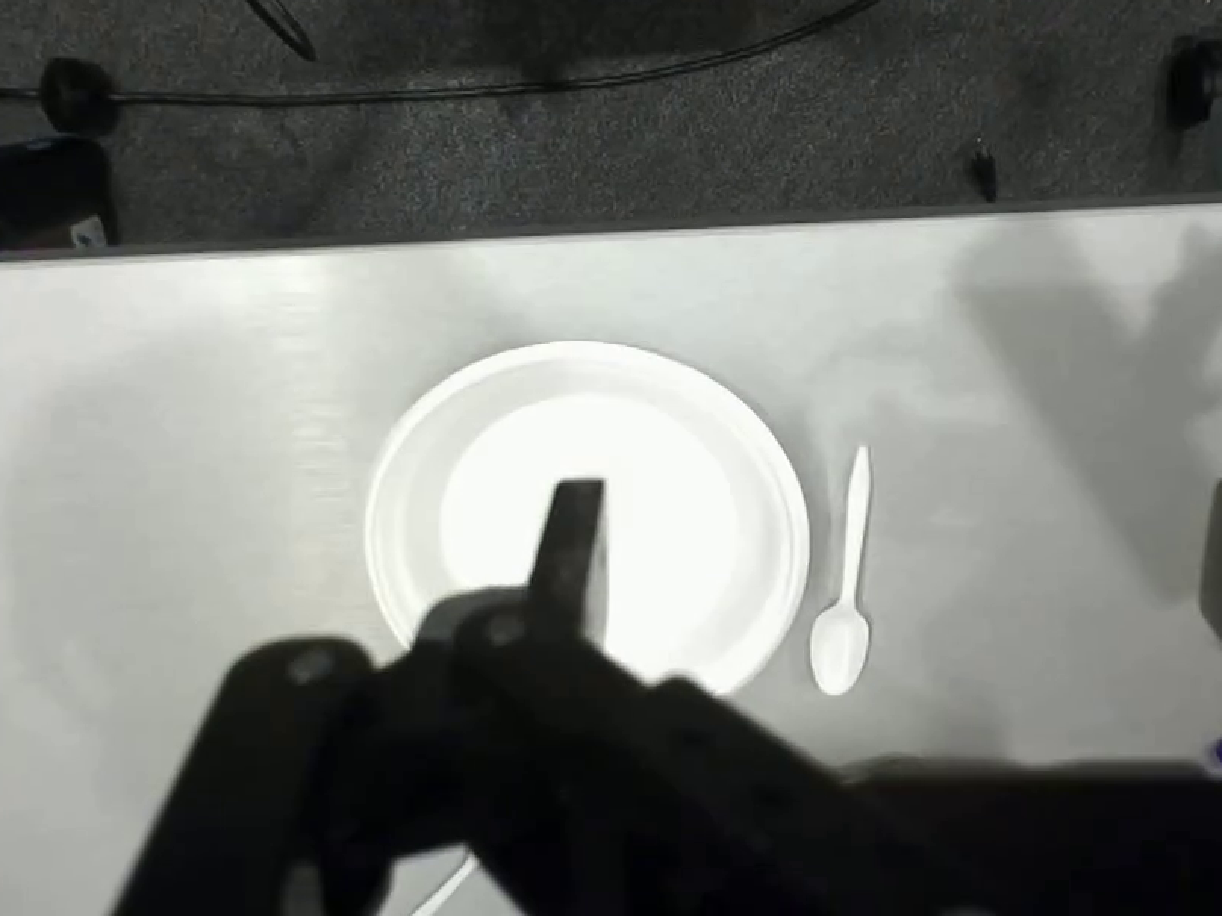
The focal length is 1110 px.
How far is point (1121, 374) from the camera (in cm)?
55.4
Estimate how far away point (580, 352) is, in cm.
52.8
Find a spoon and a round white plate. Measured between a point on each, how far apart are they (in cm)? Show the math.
Spoon: at (839, 633), depth ≈ 59.9 cm
Round white plate: at (564, 411), depth ≈ 55.7 cm
Offset in the image plane ≈ 18.8 cm
Depth offset = 59.9 - 55.7 = 4.2 cm
Total distance = √(offset in the image plane² + depth offset²) = √(18.8² + 4.2²) = 19.3 cm
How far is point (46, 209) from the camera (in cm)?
117.4
